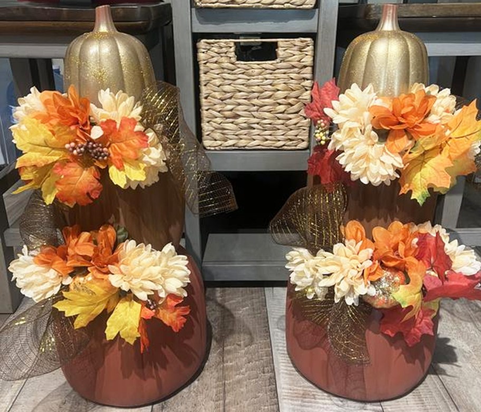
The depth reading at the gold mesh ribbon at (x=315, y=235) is 1.60m.
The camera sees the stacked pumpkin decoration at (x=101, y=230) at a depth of 1.52m.
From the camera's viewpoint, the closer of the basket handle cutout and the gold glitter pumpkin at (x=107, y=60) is the gold glitter pumpkin.
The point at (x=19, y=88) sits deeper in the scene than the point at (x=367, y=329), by 0.77m.
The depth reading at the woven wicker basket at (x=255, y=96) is 1.80m.
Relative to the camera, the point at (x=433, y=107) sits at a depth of 1.47m.
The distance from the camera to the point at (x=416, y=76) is 1.48m.
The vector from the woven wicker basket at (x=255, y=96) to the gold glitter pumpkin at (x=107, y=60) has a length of 0.45m.
